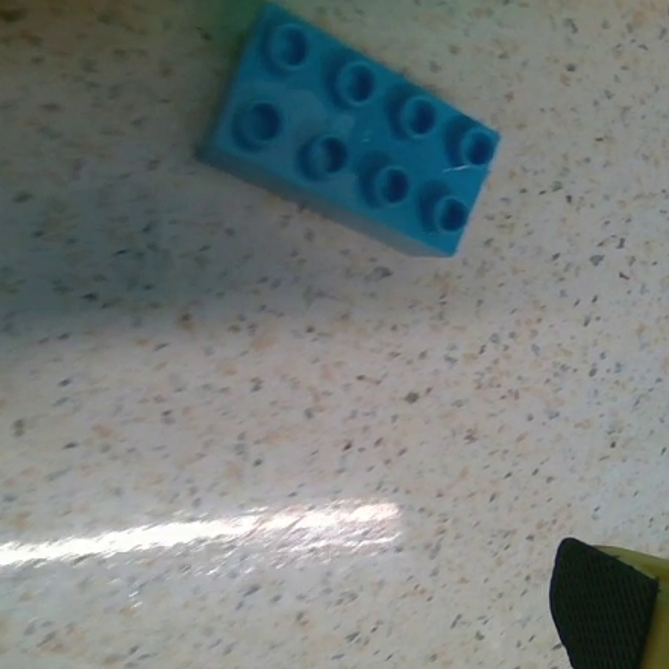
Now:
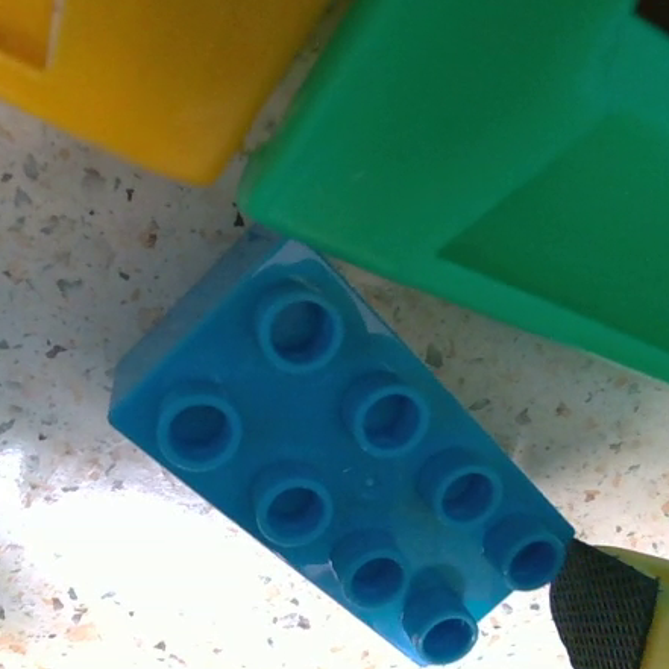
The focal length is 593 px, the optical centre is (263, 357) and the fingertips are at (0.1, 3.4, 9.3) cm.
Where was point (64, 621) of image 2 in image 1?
[247, 339]
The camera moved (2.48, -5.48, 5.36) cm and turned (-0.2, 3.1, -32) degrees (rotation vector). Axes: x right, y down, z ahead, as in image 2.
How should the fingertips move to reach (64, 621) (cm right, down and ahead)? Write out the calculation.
Match in image 1: (247, 339)
Lens distortion: small
Without the rotation = (247, 339) rotated by (0.2, -3.1, 32) degrees = (229, 322)
Parallax in y = 322 - 621 = -299 px
Pixels from centre = 322 - 357 = -35 px
Depth = (focal length × move down - pixels from centre × move ahead) / parallax = (593 × (-5.48) - (-35) × 5.36) / (-299) = (-3249.64 - (-187.6)) / (-299) = -3062.04 / (-299) = 10.2 cm
Right of the camera = (x - centre x) × depth / focal length = (64 - 263) × 10.2 / 593 = -3.4 cm
Down from the camera = (y - centre y) × depth / focal length = (621 - 357) × 10.2 / 593 = 4.5 cm
Offset = (right, down, depth) - fingertips = (-3.4, 4.5, 10.2) - (0.1, 3.4, 9.3) = (-3.5, 1.1, 0.9) cm
Is that point where the fingertips would close? maybe
